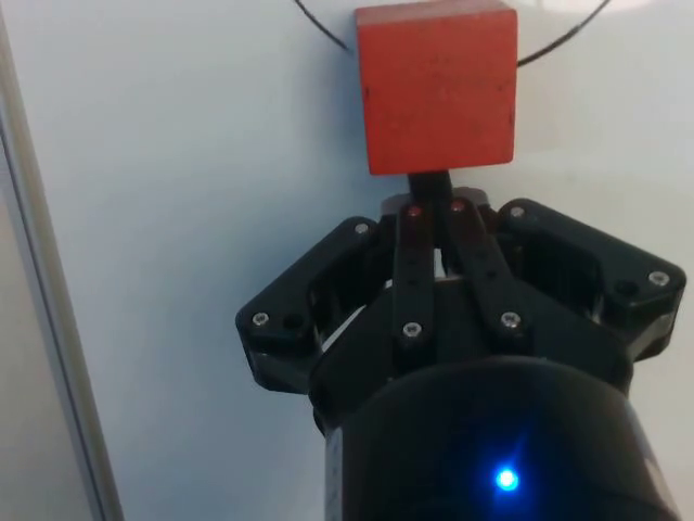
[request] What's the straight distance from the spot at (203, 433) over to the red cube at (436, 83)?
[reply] Close to 0.235 meters.
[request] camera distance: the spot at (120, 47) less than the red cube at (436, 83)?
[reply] no
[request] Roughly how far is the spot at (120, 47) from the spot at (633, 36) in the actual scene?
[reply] Looks like 0.194 meters.
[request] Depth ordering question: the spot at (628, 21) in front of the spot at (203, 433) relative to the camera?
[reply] yes
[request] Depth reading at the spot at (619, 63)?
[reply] Somewhere near 0.256 meters.
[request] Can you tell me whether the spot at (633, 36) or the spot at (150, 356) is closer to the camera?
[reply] The spot at (633, 36) is nearer.
